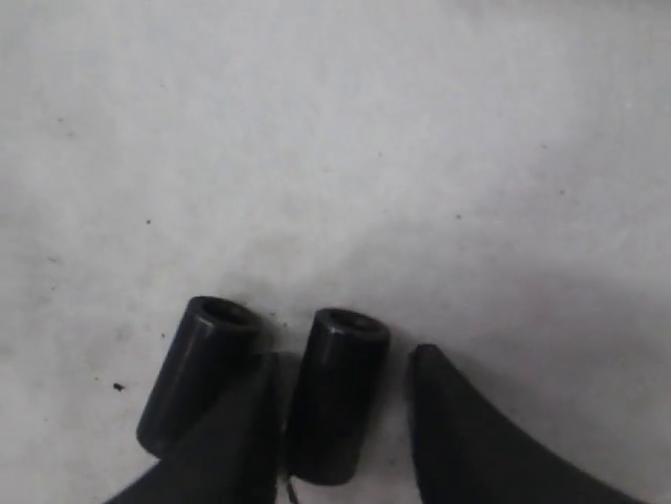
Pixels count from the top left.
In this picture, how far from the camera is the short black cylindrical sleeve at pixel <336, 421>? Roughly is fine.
approx. 0.11 metres

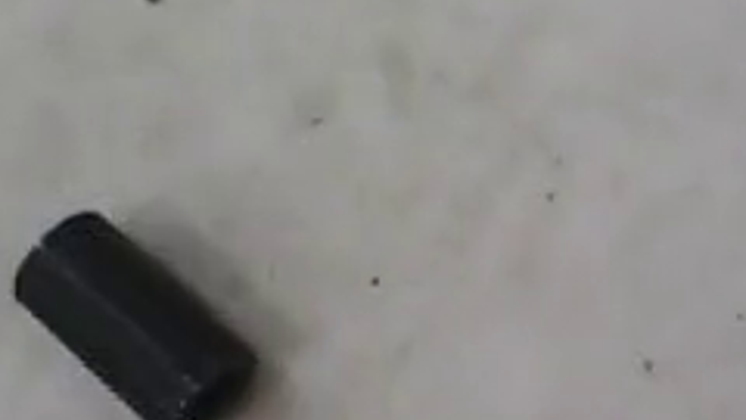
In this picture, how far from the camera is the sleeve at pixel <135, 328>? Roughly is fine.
approx. 0.23 metres

